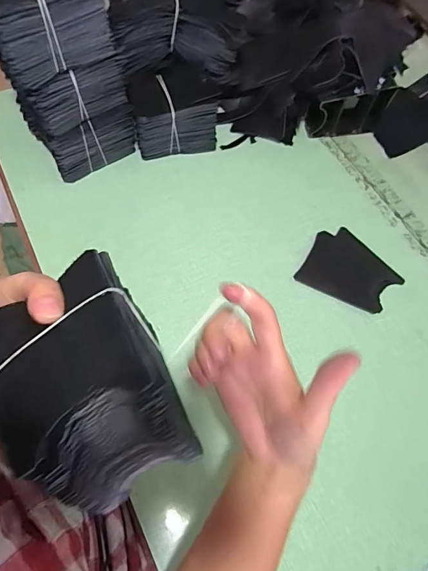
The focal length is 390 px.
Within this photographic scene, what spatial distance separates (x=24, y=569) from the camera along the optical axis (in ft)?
0.659

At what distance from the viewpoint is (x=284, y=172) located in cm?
64.3

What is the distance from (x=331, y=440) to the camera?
0.470 m

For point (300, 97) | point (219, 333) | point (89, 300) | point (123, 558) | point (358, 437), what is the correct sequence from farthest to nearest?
point (300, 97) → point (358, 437) → point (123, 558) → point (219, 333) → point (89, 300)

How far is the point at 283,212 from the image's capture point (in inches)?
23.96

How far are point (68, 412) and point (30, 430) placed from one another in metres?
0.019

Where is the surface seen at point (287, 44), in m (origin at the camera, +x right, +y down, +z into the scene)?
(0.118, -0.391, 0.628)

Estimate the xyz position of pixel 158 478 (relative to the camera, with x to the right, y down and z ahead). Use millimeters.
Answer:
(-62, 215, 442)

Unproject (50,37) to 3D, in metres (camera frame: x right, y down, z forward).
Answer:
(-0.181, -0.274, 0.421)

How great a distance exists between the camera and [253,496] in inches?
12.49

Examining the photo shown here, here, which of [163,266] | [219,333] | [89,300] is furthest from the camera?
[163,266]

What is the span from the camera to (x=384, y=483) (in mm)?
460

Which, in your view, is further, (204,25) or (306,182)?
(306,182)

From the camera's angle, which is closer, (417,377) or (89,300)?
(89,300)

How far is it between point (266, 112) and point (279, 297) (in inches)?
12.28

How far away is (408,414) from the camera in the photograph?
492 millimetres

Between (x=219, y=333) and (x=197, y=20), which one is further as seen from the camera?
(x=197, y=20)

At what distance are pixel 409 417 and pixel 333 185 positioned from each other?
36.0cm

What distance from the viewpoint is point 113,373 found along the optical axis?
0.198 metres

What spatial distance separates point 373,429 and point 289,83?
0.524 meters

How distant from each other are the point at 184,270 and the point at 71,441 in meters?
0.363

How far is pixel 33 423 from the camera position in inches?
7.45

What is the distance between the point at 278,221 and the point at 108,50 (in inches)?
12.78
